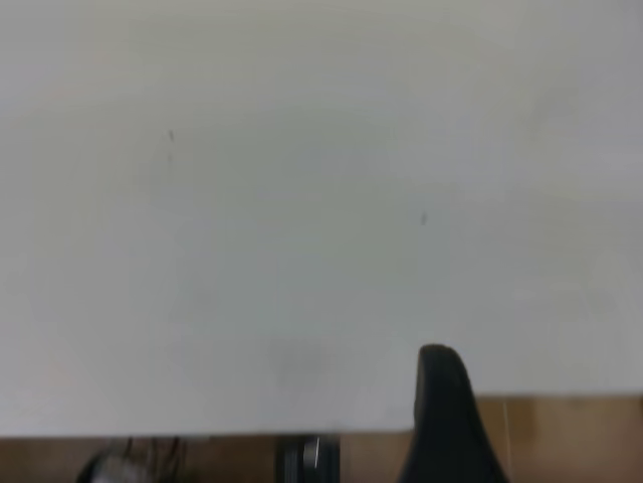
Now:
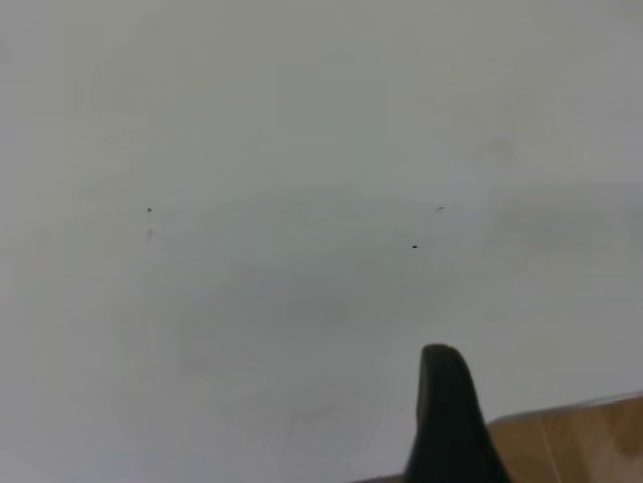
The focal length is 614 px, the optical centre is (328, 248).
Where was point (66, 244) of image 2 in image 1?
[83, 152]
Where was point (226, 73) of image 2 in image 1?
out of view
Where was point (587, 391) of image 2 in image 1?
[551, 374]
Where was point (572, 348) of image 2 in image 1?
[547, 333]
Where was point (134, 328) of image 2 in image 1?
[144, 250]
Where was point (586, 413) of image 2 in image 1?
[546, 393]
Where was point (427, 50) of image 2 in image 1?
out of view
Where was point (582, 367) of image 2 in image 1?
[552, 352]
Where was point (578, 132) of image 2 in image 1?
[605, 117]
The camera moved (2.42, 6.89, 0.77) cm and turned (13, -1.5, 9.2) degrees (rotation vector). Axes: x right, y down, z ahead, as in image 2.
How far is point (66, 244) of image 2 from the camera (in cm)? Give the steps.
Same point in image 1: (83, 152)
Lens distortion: small
With the camera's turn undone = (83, 152) rotated by (-13, 1.5, -9.2) degrees = (101, 330)
Disparity in y = 330 − 244 = 86 px
Pixels from centre = 330 − 248 = 82 px
Depth = (focal length × move down − pixels from centre × move ahead) / disparity = (614 × 6.89 − 82 × 0.77) / 86 = (4230.46 − 63.14) / 86 = 4167.32 / 86 = 48.5 cm
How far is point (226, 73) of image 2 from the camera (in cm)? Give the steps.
Same point in image 1: out of view, so can't triangulate
Estimated depth ≈ 55.4 cm
